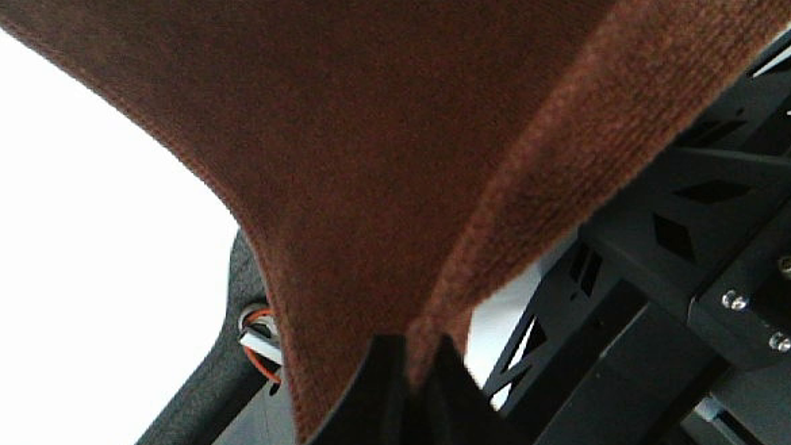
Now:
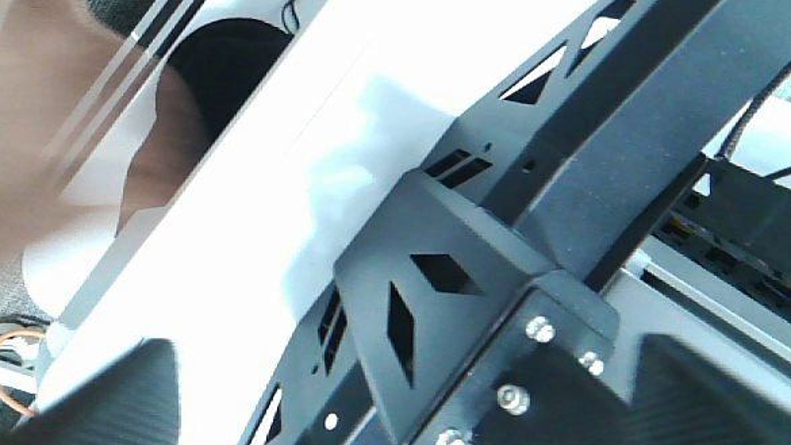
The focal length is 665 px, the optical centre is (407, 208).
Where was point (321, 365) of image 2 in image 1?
[579, 292]
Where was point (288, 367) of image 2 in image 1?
[541, 303]
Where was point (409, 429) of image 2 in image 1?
[697, 287]
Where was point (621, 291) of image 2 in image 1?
out of view
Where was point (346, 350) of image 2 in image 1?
[607, 276]
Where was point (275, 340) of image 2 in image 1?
[526, 287]
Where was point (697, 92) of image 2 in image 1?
out of view
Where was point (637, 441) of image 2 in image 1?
on the gripper
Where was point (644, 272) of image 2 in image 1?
out of view
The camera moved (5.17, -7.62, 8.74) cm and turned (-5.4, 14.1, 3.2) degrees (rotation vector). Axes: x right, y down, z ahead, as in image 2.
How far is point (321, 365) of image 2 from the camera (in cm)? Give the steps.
Match in image 1: (579, 292)
Lens distortion: small
Without the rotation = (579, 292) rotated by (5.4, -14.1, -3.2) degrees = (414, 222)
Shift in y = 222 - 365 = -143 px
Pixels from centre = 222 - 208 = 14 px
Depth = (focal length * move down - pixels from centre * move ahead) / shift = (665 * (-7.62) - 14 * 8.74) / (-143) = (-5067.3 - 122.36) / (-143) = -5189.66 / (-143) = 36.3 cm
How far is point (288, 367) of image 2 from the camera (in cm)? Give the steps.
Match in image 1: (541, 303)
Lens distortion: small
Without the rotation = (541, 303) rotated by (5.4, -14.1, -3.2) degrees = (378, 235)
Shift in y = 235 - 367 = -132 px
Pixels from centre = 235 - 208 = 27 px
Depth = (focal length * move down - pixels from centre * move ahead) / shift = (665 * (-7.62) - 27 * 8.74) / (-132) = (-5067.3 - 235.98) / (-132) = -5303.28 / (-132) = 40.2 cm
